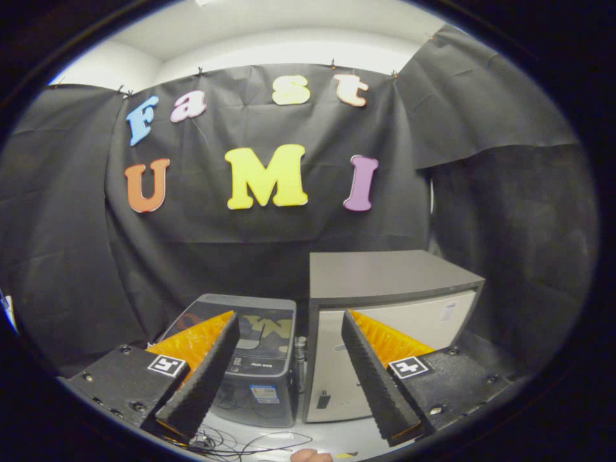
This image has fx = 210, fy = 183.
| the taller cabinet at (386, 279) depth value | 37.4cm |
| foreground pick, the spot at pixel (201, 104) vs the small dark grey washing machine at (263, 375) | the small dark grey washing machine at (263, 375) |
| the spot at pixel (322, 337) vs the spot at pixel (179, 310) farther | the spot at pixel (179, 310) |
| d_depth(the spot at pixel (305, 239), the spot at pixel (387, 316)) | 61.3cm |
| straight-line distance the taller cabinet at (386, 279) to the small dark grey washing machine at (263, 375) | 37.2cm |
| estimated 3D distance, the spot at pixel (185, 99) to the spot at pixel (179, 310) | 140.0cm |
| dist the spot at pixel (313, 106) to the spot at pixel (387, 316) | 99.8cm |
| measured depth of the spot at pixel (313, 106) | 81.8cm |
